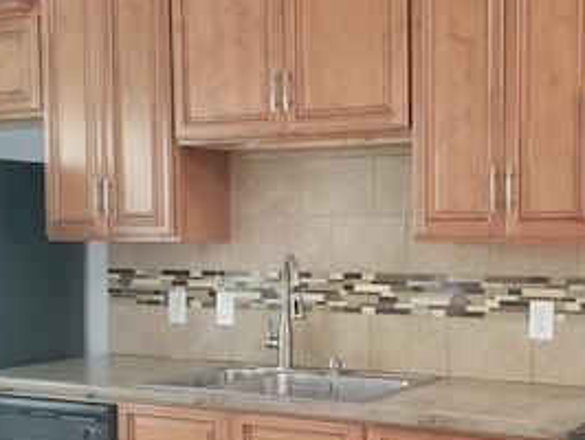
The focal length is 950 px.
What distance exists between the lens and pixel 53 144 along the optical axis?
346cm

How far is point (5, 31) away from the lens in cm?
364

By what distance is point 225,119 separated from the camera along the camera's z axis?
121 inches

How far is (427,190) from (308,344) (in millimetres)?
887

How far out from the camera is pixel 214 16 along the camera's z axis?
3087 millimetres

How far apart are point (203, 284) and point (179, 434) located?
2.69 ft

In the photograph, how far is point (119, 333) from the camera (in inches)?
149

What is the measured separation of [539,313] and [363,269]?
2.13 ft

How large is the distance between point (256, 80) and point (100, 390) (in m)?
1.07

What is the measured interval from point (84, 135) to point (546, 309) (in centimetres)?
167

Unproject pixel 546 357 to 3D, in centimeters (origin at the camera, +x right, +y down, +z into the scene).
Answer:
(77, 42, 279)

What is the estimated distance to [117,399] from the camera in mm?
2979

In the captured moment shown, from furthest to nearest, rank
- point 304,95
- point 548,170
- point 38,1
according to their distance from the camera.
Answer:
point 38,1
point 304,95
point 548,170

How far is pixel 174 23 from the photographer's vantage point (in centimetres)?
317

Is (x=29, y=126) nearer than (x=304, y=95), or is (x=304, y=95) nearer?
(x=304, y=95)

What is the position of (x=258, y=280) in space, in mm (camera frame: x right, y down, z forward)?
(-116, 219, 3433)

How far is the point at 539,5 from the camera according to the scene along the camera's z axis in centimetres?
248

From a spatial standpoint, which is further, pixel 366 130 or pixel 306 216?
pixel 306 216

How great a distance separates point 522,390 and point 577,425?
52 centimetres

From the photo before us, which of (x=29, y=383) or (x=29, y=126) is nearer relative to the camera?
(x=29, y=383)

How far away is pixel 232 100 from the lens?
305cm

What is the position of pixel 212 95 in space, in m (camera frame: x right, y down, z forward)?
(-0.24, -0.39, 3.09)

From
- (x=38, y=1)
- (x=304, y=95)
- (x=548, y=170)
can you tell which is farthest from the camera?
(x=38, y=1)
